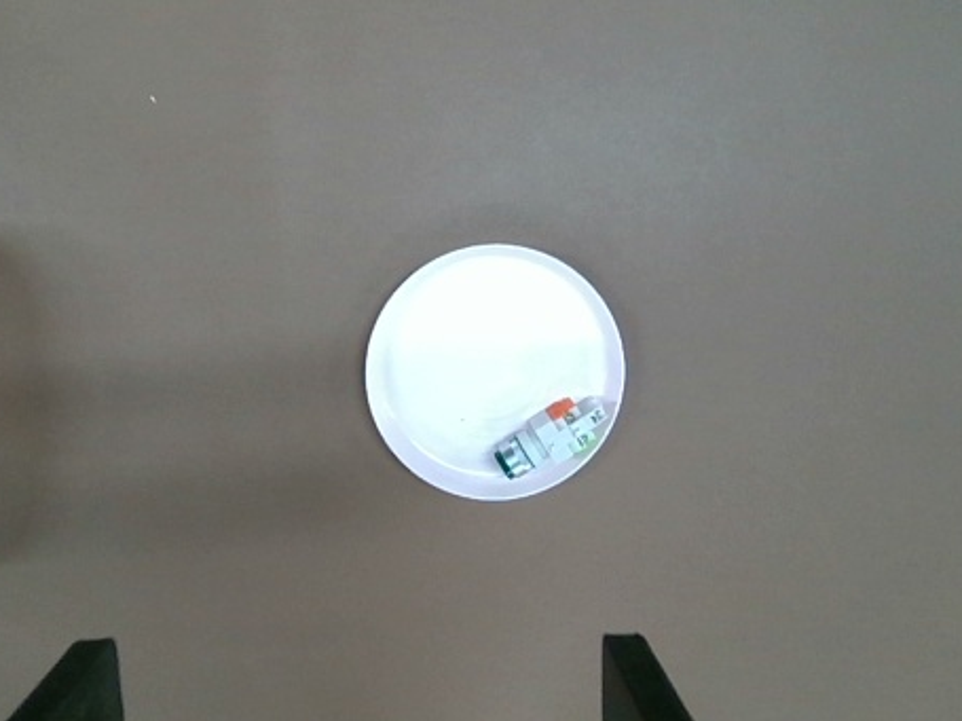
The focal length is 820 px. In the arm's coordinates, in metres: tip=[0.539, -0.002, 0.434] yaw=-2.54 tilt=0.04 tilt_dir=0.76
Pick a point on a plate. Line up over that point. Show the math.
Plate: at (491, 335)
Going straight down, the gripper lands at: (420, 362)
Gap right in the picture ≈ 0.052 m
Gap up in the picture ≈ 0.020 m
Picture right, in the arm's axes = (cos(yaw), sin(yaw)) = (cos(-2.54), sin(-2.54)) = (-0.824, -0.566)
Picture up, in the arm's axes = (-sin(yaw), cos(yaw)) = (0.566, -0.824)
Move = gap right × picture right + gap up × picture up = 0.052 × (-0.824, -0.566) + 0.020 × (0.566, -0.824) = (-0.032, -0.046) m
Target = tip + move = (0.539, -0.002) + (-0.032, -0.046) = (0.507, -0.048) m
Length of the move = √((-0.032)² + (-0.046)²) = 0.056 m
Lined up already (within 0.02 m)? 0.056 ≥ 0.02, so no
